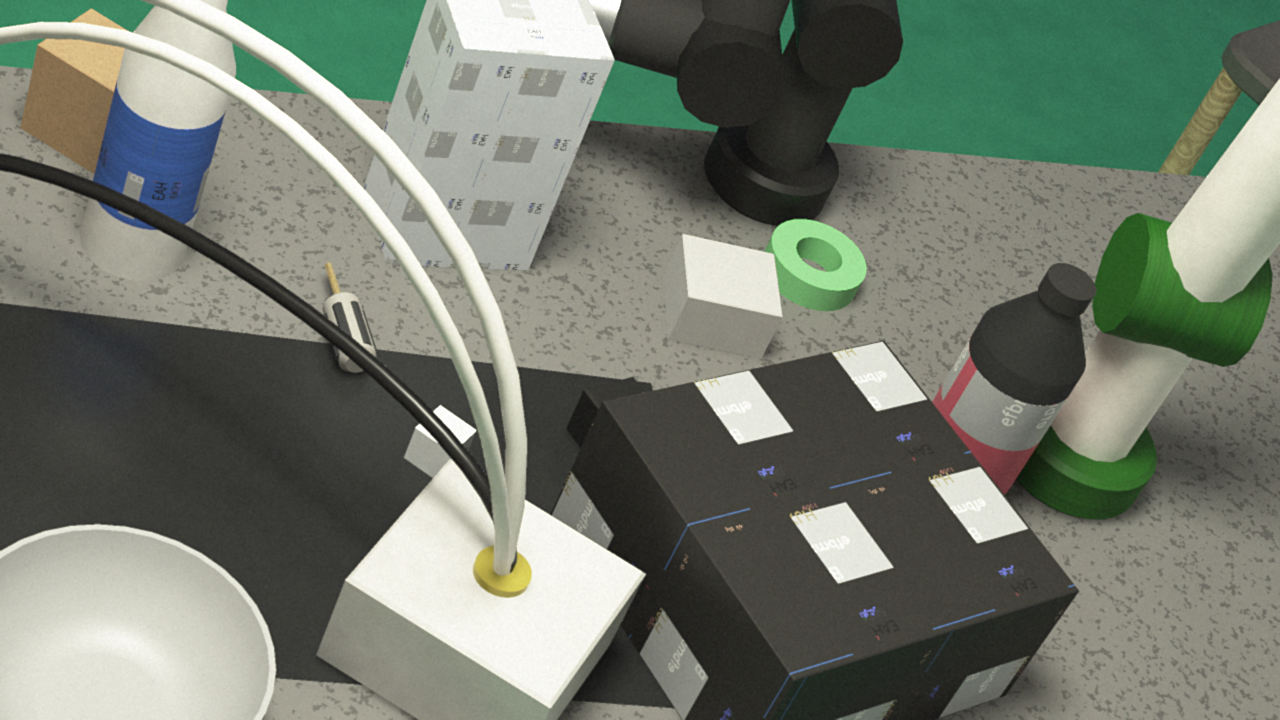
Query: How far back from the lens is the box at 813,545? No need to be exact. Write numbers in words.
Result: Four feet.
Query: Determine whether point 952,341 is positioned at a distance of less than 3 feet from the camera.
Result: No.
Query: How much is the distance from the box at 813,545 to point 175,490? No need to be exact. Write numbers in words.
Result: One foot.
